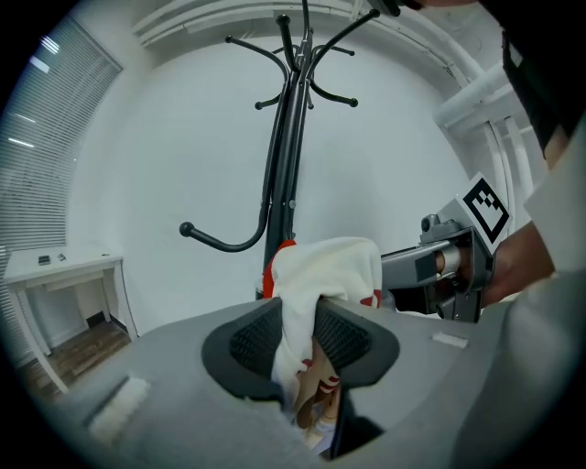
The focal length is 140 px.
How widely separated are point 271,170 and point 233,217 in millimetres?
437

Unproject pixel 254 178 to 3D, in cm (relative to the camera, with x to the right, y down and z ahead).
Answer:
(-16.5, -22.8, 56.3)

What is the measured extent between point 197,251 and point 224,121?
66.0 centimetres

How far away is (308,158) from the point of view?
0.568 m

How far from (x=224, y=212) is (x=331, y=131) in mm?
627

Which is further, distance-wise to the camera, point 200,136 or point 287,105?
point 200,136

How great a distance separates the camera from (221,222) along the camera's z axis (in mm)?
561

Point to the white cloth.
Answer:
(330,266)

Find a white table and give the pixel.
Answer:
(55, 271)

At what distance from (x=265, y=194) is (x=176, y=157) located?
0.749 metres

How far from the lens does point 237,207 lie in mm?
564

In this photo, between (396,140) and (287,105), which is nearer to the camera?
(287,105)

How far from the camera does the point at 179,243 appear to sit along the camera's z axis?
0.554 metres

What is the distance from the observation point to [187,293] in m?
0.552

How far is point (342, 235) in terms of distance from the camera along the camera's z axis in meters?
0.580

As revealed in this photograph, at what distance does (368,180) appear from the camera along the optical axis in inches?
22.71

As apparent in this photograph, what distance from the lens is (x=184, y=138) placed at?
54.1cm

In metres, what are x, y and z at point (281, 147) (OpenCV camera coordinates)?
(-0.016, -0.123, 0.185)
